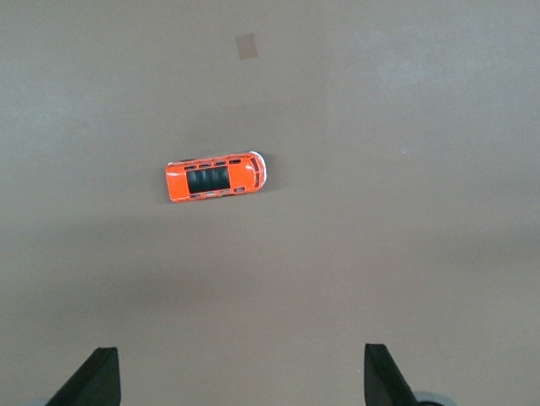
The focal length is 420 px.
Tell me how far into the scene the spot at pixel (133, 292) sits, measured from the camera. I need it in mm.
roughly 577mm
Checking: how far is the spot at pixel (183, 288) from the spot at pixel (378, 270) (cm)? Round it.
roughly 27cm
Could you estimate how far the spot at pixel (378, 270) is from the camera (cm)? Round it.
roughly 57cm
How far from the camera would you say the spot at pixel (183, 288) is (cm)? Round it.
roughly 58cm
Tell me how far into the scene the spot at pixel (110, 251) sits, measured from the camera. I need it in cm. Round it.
roughly 57cm
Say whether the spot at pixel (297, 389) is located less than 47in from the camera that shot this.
yes
